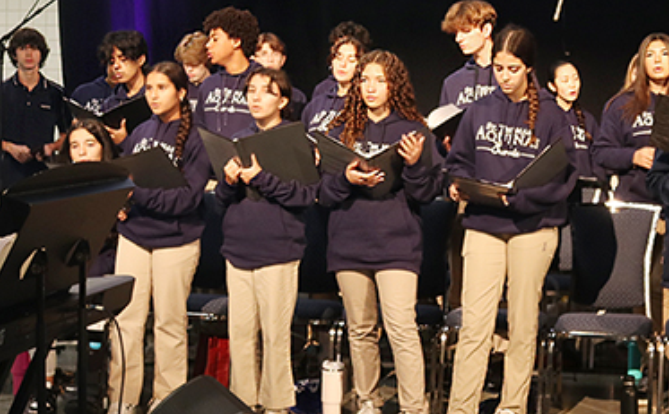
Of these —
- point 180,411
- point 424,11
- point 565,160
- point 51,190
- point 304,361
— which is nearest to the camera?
point 51,190

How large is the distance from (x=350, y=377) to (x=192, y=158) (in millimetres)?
1340

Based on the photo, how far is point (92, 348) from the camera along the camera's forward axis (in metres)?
5.54

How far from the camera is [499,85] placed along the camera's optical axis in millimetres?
5414

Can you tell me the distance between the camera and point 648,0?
23.3ft

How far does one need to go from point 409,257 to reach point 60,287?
1.89 m

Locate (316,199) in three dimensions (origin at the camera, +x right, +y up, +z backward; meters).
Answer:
(-0.08, 0.03, -5.03)

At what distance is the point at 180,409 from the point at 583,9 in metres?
4.51

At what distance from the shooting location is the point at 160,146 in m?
4.67

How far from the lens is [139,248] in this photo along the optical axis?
5003 millimetres

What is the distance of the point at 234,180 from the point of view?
4.77 m

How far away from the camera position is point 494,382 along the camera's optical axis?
561 centimetres

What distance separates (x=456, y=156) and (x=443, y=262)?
695mm

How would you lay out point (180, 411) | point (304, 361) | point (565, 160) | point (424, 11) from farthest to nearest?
point (424, 11) → point (304, 361) → point (565, 160) → point (180, 411)

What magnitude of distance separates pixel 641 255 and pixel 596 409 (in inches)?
28.9

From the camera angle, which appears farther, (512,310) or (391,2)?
(391,2)

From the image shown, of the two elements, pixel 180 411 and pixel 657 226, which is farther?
pixel 657 226

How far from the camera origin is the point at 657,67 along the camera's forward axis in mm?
5315

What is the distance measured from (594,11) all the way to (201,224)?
10.9 ft

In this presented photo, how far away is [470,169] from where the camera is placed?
475 centimetres

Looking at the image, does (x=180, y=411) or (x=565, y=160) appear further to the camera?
(x=565, y=160)

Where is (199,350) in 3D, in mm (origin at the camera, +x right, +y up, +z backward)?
(-616, -657, -5398)

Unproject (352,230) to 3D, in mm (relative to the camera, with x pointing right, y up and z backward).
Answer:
(74, -94, -4728)
